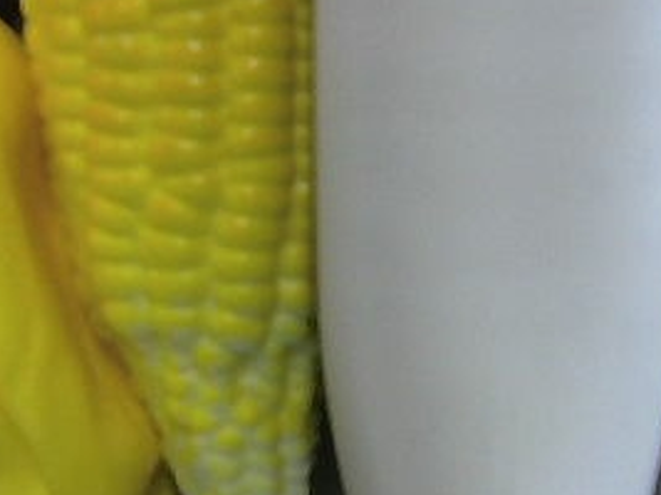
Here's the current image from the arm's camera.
whats closer to the camera point (555, 352) or point (290, 271) -> point (555, 352)
What's the distance from my viewpoint to point (323, 60)? Report lengths in centimetres. Digits only. -> 11.0
Any idea how far point (149, 263) is from point (323, 60)? Report lengths in centimetres. Digits only. -> 3.8
